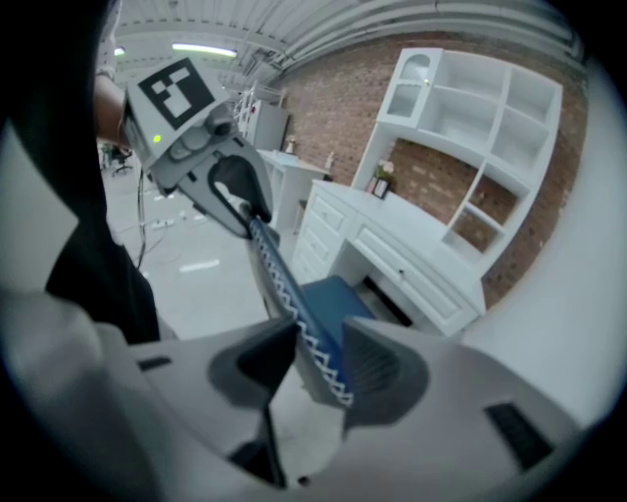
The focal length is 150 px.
How far is point (256, 115) from me, looking through this camera? No need to be exact. Tell me briefly.
Point (256, 115) sits about 1.8 metres away.
Please tell me the depth of point (295, 151) as seen from the camera. No need to be exact. Tell me briefly.
2.1 metres.
From this vantage point, how far off is the white desk at pixel (396, 239)? No need to be exact. Tell me briefly.
The white desk at pixel (396, 239) sits about 0.5 metres away.
Depth reading at point (408, 307)? No need to be exact. Tell me briefly.
I'd say 1.0 metres.
What's the camera-distance offset of point (290, 123) beyond point (393, 225)? No need to be exact. Tell me briefly.
by 1.5 metres
Kindly provide the distance between point (408, 307) and the white desk at pixel (396, 239). No need to be exact. Tell me briefly.
Best guess: 0.9 metres.
Please report the distance between the lens and point (295, 145). No need to be exact. Tell me briefly.
About 2.1 metres from the camera.
please estimate depth for point (366, 236)
No need to be exact. Tell me briefly.
0.6 metres, roughly.
